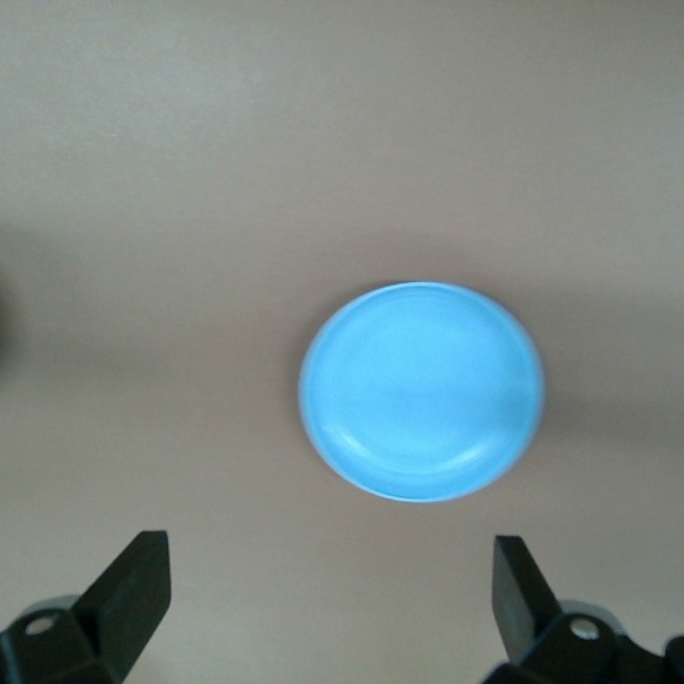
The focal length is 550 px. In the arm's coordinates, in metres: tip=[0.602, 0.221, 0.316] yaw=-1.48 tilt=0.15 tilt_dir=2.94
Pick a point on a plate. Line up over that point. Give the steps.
Plate: pixel (421, 378)
Going straight down, the gripper lands at: (371, 321)
Error right in the image ≈ 0.042 m
Error up in the image ≈ -0.051 m
Image right, in the arm's axes = (cos(yaw), sin(yaw)) = (cos(-1.48), sin(-1.48)) = (0.091, -0.996)
Image up, in the arm's axes = (-sin(yaw), cos(yaw)) = (0.996, 0.091)
Move = error right * image right + error up * image up = 0.042 * (0.091, -0.996) + (-0.051) * (0.996, 0.091) = (-0.047, -0.046) m
Goal = tip + move = (0.602, 0.221) + (-0.047, -0.046) = (0.555, 0.175) m
Distance to move = sqrt((-0.047)^2 + (-0.046)^2) = 0.066 m
Already lined up (within 0.02 m)? 0.066 >= 0.02, so no
